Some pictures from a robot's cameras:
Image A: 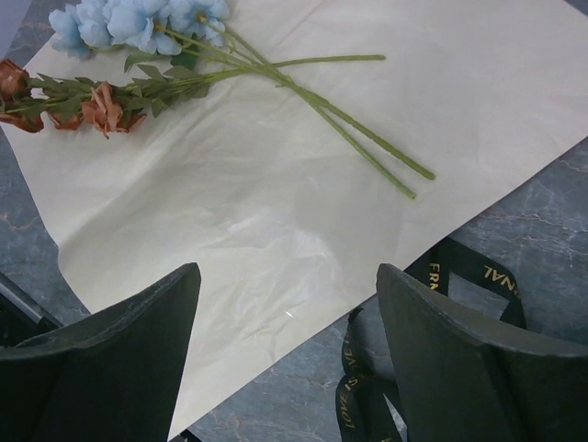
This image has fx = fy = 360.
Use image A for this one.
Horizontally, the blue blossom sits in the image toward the left.
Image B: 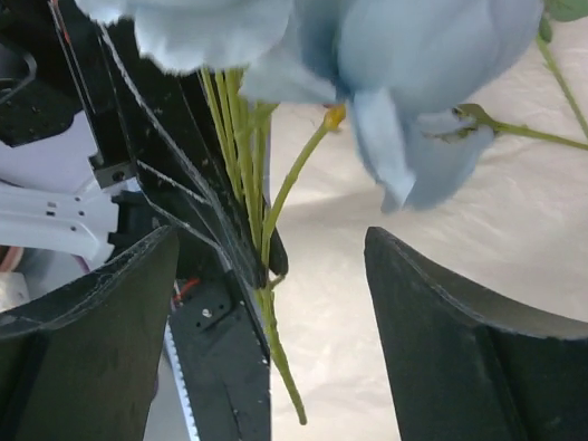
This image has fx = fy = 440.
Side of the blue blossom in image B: right.
